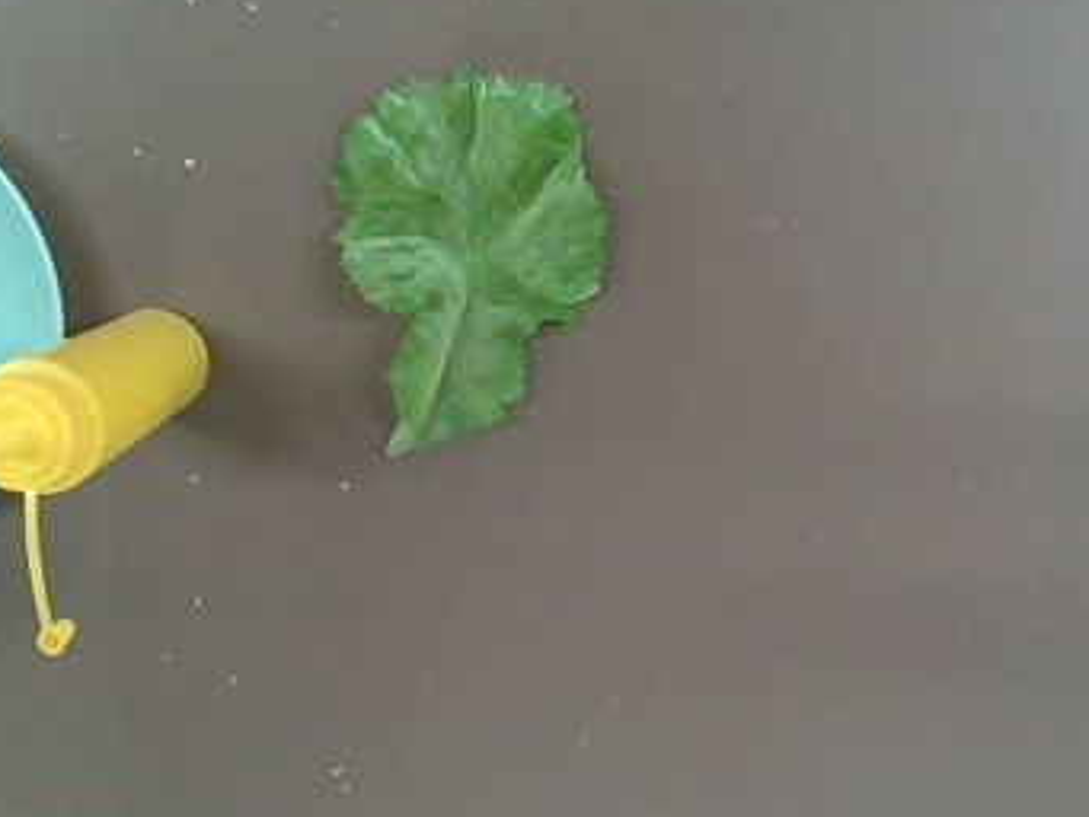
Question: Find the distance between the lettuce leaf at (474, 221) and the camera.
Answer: 527 mm

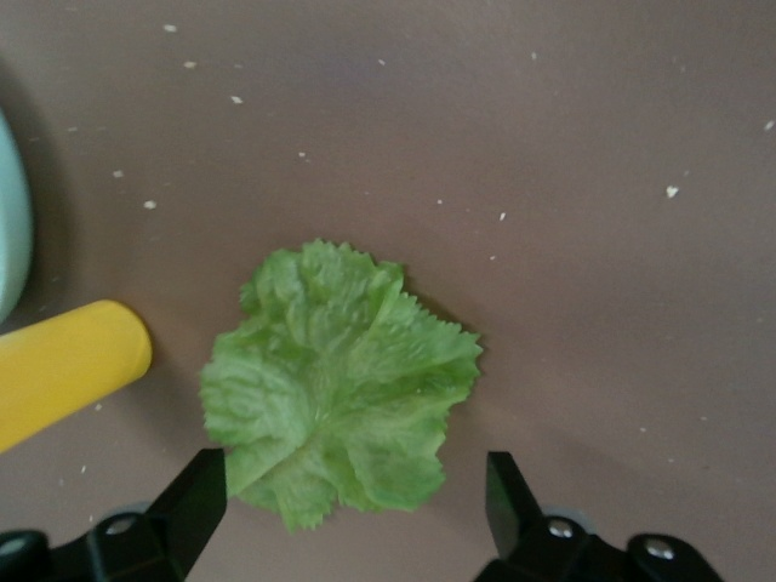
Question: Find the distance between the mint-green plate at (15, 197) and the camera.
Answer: 227 mm

